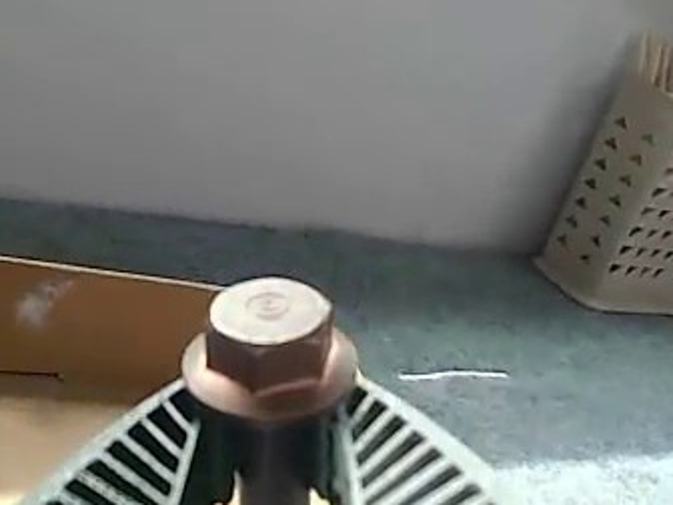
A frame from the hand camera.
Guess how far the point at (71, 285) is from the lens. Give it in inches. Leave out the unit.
13.5
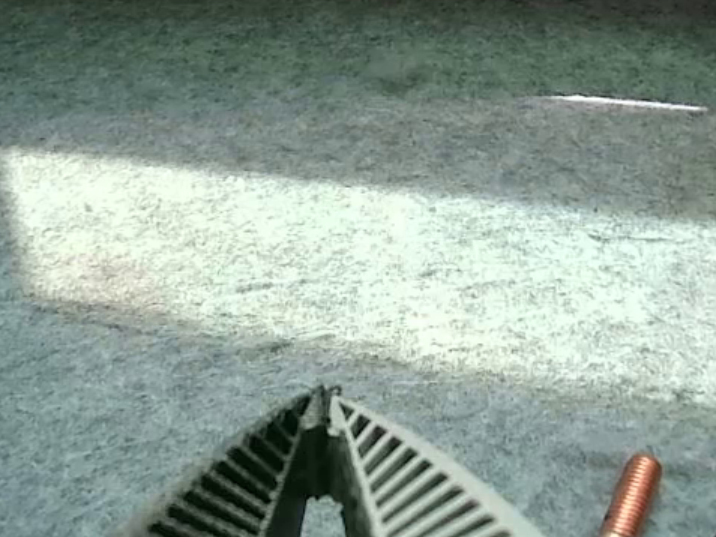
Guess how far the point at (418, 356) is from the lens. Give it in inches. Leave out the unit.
8.7
